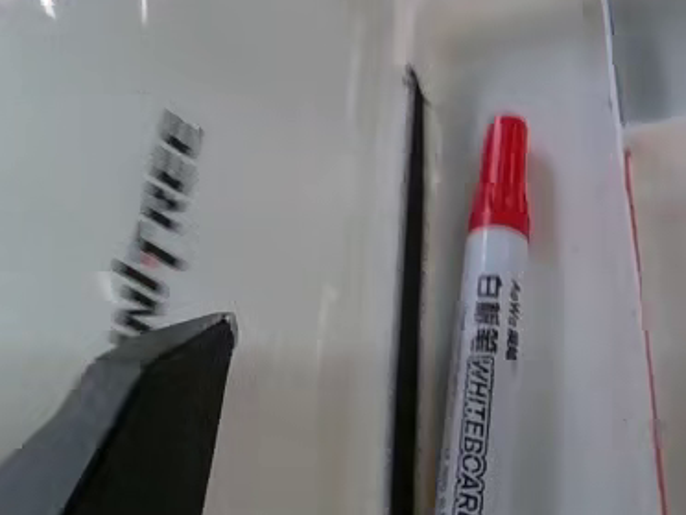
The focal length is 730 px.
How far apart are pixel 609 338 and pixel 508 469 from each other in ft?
0.107

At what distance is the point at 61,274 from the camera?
0.119 meters

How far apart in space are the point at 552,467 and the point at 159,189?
8.7 centimetres

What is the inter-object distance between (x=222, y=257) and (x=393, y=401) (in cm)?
4.2

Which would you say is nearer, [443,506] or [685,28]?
[443,506]

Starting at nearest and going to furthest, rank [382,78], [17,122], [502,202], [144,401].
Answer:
[144,401] < [17,122] < [502,202] < [382,78]

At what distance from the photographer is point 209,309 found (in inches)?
5.16

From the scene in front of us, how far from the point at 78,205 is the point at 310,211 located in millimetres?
46

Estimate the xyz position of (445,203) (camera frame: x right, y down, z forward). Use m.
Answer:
(0.023, -0.012, 0.165)

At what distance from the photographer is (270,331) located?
0.137m

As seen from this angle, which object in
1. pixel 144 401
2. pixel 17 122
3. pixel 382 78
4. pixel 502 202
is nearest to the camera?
pixel 144 401

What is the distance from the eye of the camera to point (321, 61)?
6.84 inches

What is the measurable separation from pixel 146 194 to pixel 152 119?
0.62 inches

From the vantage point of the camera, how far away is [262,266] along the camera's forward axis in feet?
0.464

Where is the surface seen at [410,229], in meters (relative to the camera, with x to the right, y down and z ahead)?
(0.015, -0.006, 0.160)

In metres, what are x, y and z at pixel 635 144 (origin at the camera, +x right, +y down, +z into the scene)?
(0.060, -0.023, 0.145)

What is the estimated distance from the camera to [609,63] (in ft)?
0.508

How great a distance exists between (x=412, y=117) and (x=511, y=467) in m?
0.087

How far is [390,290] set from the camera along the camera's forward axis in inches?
5.97

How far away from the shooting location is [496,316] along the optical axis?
0.141 meters

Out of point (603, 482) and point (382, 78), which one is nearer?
point (603, 482)

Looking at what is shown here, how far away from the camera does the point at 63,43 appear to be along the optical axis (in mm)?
134

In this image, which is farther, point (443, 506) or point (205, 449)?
point (443, 506)
